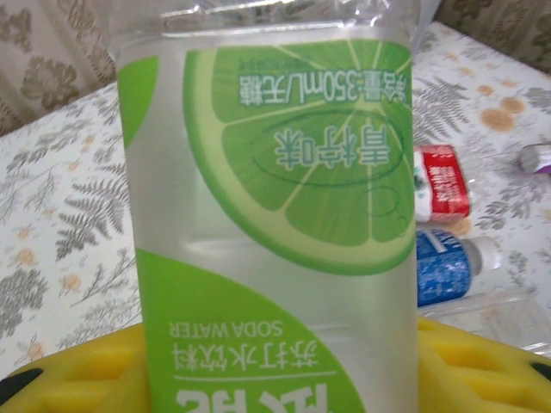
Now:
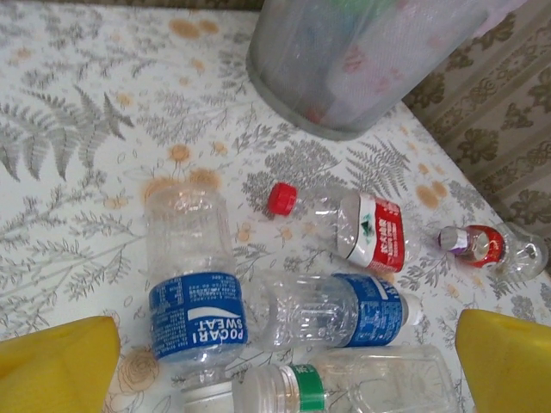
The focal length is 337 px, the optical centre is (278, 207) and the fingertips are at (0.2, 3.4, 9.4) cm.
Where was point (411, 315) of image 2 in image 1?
[487, 259]
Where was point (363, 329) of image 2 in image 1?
[426, 287]
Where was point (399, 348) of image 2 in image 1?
[482, 296]
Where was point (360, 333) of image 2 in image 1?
[424, 292]
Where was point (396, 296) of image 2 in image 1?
[456, 245]
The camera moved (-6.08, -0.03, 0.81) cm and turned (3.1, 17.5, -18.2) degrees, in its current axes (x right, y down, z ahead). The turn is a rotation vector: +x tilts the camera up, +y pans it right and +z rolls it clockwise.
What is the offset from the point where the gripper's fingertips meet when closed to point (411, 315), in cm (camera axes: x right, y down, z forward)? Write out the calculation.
Match in image 1: (487, 259)
Lens distortion: small
Corrected for the turn = (487, 259) rotated by (-3.1, -17.5, 18.2) degrees = (342, 312)
Parallax in x = 342 - 411 = -69 px
Pixels from centre = 342 - 278 = 64 px
Depth = (focal length * move right - pixels from centre * move ahead) / parallax = (337 * (-6.08) - 64 * 0.81) / (-69) = (-2048.96 - 51.84) / (-69) = -2100.8 / (-69) = 30.4 cm
Right of the camera ~ 12.1 cm
Down from the camera ~ 9.9 cm
From the fingertips = (right, down, depth) - fingertips = (12.1, 9.9, 30.4) - (0.2, 3.4, 9.4) = (11.9, 6.5, 21.0) cm
Is that point where the fingertips would close? no
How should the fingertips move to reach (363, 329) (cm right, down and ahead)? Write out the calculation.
Match in image 1: (426, 287)
Lens distortion: small
Corrected for the turn = (426, 287) rotated by (-3.1, -17.5, 18.2) degrees = (285, 325)
Parallax in x = 285 - 363 = -78 px
Pixels from centre = 285 - 278 = 7 px
Depth = (focal length * move right - pixels from centre * move ahead) / parallax = (337 * (-6.08) - 7 * 0.81) / (-78) = (-2048.96 - 5.67) / (-78) = -2054.63 / (-78) = 26.3 cm
Right of the camera = (x - centre x) * depth / focal length = (363 - 278) * 26.3 / 337 = 6.6 cm
Down from the camera = (y - centre y) * depth / focal length = (329 - 207) * 26.3 / 337 = 9.5 cm
From the fingertips = (right, down, depth) - fingertips = (6.6, 9.5, 26.3) - (0.2, 3.4, 9.4) = (6.4, 6.1, 16.9) cm
Is that point where the fingertips would close? no
